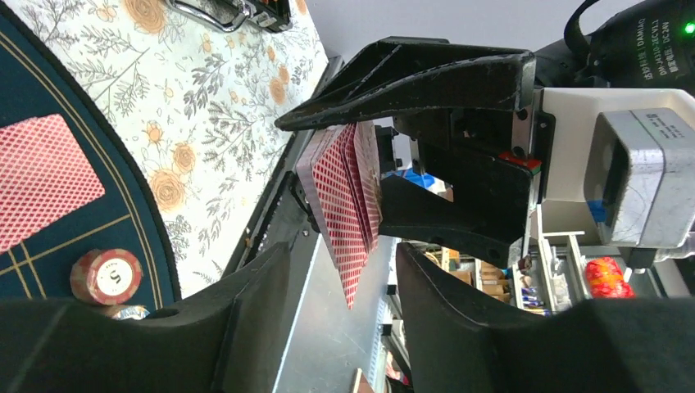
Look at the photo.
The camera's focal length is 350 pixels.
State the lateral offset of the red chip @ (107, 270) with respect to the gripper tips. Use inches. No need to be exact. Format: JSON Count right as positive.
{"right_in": -7}

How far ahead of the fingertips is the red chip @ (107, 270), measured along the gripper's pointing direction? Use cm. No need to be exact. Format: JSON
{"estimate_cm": 4}

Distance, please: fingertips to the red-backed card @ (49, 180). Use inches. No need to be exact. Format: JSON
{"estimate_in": 9}

